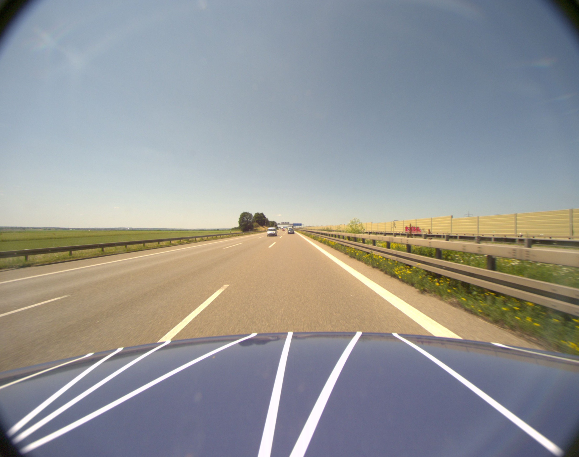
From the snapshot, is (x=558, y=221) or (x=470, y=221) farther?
(x=470, y=221)

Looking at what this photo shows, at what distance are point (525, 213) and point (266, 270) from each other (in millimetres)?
33583

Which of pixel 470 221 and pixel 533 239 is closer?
pixel 533 239

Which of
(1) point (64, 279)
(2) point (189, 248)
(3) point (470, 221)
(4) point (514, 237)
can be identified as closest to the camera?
(1) point (64, 279)

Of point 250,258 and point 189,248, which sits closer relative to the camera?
point 250,258

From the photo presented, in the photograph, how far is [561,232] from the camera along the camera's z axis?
69.4ft

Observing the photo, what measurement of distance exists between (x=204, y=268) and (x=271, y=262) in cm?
307

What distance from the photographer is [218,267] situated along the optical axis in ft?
30.1

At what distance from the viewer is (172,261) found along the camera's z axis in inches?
440

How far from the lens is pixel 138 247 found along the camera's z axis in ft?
57.9

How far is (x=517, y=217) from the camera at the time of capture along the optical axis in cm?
2517

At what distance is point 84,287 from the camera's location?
632 cm

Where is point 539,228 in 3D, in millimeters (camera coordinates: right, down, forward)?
(28070, -232, 22951)

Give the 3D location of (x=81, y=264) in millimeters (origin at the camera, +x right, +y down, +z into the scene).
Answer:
(-11088, 1815, 10779)

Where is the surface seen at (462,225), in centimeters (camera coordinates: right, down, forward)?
(2819, -91, 3328)

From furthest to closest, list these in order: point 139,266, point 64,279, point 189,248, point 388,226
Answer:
point 388,226, point 189,248, point 139,266, point 64,279

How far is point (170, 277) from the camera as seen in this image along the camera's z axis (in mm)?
7317

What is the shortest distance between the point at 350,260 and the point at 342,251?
2688 mm

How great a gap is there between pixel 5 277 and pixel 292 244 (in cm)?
1697

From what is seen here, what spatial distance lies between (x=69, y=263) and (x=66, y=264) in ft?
0.53

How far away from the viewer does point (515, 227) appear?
25549mm

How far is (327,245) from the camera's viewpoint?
1647cm

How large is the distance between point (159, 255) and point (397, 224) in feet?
179
